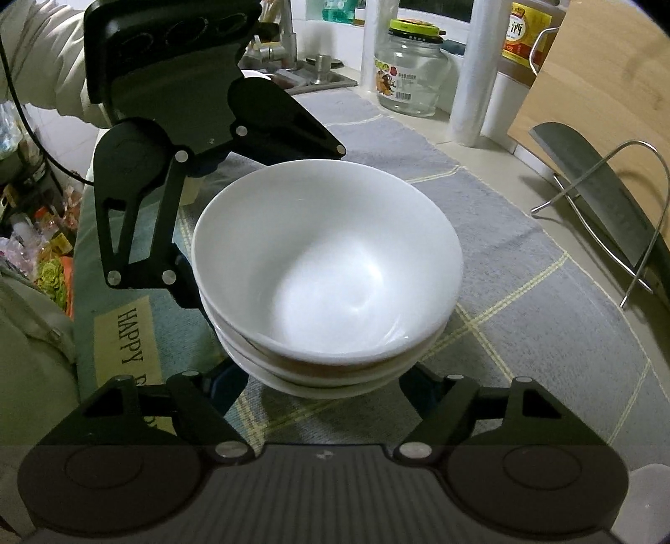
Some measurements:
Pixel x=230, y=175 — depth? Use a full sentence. In camera coordinates, pixel x=230, y=175 has a depth of 0.293 m.
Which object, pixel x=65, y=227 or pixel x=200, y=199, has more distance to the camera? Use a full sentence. Depth comparison of pixel x=65, y=227 and pixel x=200, y=199: the farther is pixel x=65, y=227.
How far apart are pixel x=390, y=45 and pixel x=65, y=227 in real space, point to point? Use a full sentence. From pixel x=390, y=45 to pixel x=65, y=227 it is 1.839 m.
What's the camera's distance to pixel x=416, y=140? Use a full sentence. The z-distance from the camera to pixel x=416, y=140 is 0.352 m.
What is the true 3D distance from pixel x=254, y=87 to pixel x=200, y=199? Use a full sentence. The Euclidean distance from pixel x=254, y=87 to pixel x=200, y=199 measures 0.138 m.
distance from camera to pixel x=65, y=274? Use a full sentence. The camera is separated from pixel x=65, y=274 by 1.037 m.
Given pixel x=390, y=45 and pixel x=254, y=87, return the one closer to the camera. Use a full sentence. The nearer to the camera, of pixel x=390, y=45 and pixel x=254, y=87, is pixel x=254, y=87.
